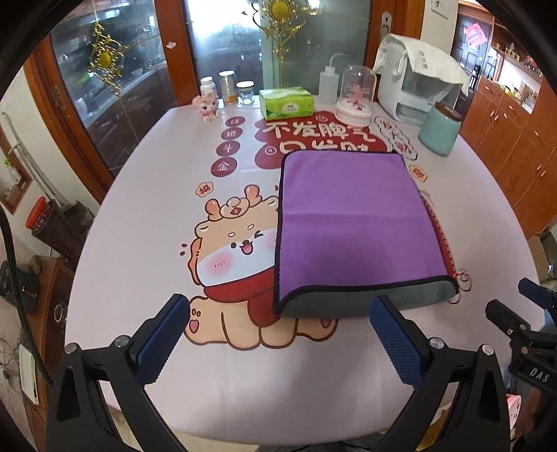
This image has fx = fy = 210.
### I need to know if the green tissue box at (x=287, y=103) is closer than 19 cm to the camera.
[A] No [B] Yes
[A]

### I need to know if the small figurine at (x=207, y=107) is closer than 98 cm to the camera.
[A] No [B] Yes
[B]

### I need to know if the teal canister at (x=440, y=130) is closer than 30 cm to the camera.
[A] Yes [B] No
[B]

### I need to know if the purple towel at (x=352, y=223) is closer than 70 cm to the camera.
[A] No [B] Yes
[B]

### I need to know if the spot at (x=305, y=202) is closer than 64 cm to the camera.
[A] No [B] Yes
[B]

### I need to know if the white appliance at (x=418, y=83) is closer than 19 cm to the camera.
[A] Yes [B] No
[B]

